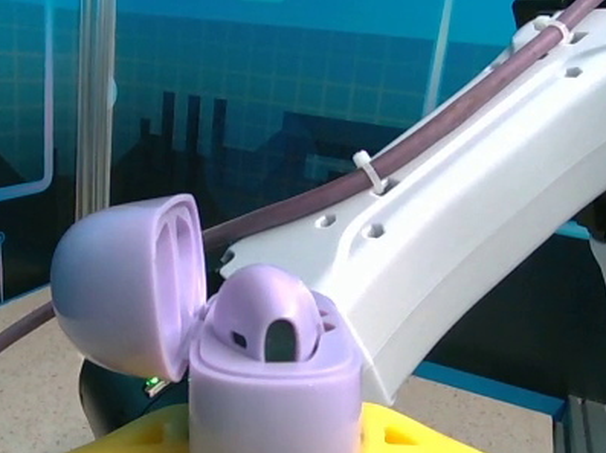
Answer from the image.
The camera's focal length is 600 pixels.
Work out how much farther point (145, 11) lies from the camera than the case near (273, 432) does. Answer: 790 millimeters
Work out how much farther point (506, 325) lies from the camera than point (113, 424) does. Answer: 592 millimeters
Work out how much farther point (188, 32) lies from the camera than point (203, 414) does. Answer: 771 millimeters
Work out how much farther point (559, 340) lies from the camera than point (211, 356) does. Answer: 683 millimeters
Estimate how far point (203, 414) lies from the case near (273, 432) in the physical scene. Answer: 8 millimeters
Quick check: how far is point (145, 11) from point (113, 424)? Answer: 792 millimeters
